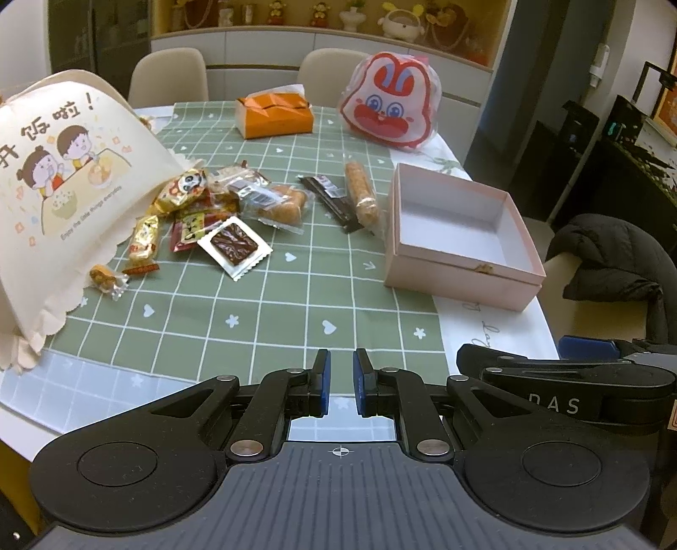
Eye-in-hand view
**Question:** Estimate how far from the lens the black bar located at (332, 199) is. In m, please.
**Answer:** Around 0.463 meters

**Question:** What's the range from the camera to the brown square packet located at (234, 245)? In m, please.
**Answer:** Around 0.362 meters

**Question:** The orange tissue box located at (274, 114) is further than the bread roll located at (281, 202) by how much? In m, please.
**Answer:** Around 0.188 meters

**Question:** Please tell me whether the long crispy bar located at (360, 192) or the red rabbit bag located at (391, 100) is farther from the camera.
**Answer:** The red rabbit bag

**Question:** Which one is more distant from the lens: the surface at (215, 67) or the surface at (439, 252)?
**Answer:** The surface at (215, 67)

